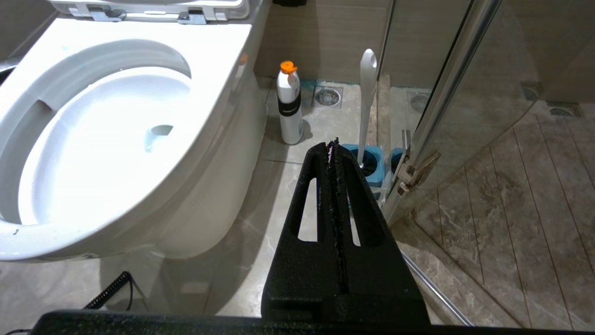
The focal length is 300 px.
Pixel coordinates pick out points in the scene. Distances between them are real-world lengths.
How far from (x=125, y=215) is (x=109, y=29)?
1.385 ft

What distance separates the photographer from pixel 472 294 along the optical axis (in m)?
0.631

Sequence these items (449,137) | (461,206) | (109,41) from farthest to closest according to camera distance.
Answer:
(461,206) > (109,41) > (449,137)

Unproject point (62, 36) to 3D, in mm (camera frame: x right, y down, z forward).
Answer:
(-461, -260, 575)

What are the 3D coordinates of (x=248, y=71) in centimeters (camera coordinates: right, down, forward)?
(-9.6, -18.8, 57.4)

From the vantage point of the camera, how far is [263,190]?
0.846 meters

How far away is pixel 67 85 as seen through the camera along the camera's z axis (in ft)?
1.827

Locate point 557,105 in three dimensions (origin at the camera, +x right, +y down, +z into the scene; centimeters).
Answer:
(83.3, -20.2, 93.8)

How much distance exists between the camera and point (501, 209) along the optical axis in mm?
755

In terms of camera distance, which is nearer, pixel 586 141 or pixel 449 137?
pixel 449 137

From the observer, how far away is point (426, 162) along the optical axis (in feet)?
1.474

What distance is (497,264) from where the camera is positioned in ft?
2.240

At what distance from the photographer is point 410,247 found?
686mm

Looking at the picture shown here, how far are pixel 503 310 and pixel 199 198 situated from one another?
0.690 m

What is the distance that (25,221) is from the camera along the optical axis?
427 mm

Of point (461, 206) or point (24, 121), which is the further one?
point (461, 206)

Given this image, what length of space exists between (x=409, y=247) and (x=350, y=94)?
0.562 metres

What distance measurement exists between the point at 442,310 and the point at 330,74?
0.783 m

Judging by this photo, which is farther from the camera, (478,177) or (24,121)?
(478,177)

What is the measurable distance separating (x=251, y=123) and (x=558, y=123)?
0.935 m

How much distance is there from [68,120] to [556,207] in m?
1.144

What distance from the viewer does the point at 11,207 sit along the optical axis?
42.7 centimetres

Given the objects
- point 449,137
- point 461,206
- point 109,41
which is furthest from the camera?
point 461,206
